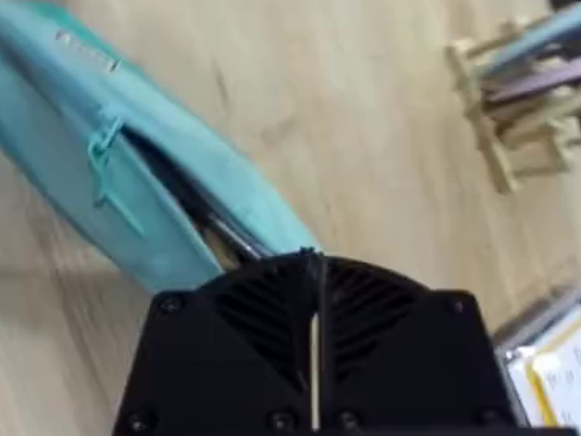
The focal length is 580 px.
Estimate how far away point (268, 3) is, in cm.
40.1
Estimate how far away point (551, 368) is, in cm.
45.2
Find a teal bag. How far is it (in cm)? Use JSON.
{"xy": [148, 182], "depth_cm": 27.4}
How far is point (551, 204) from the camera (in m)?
0.51
